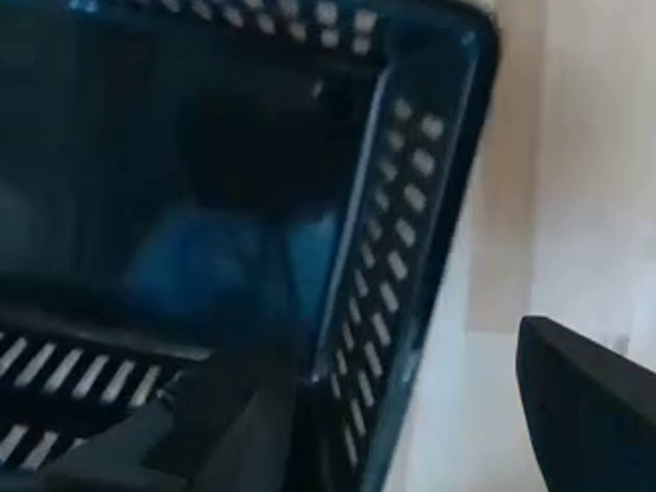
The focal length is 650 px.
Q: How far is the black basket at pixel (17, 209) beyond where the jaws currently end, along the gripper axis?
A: 63 mm
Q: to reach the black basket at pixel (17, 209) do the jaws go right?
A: no
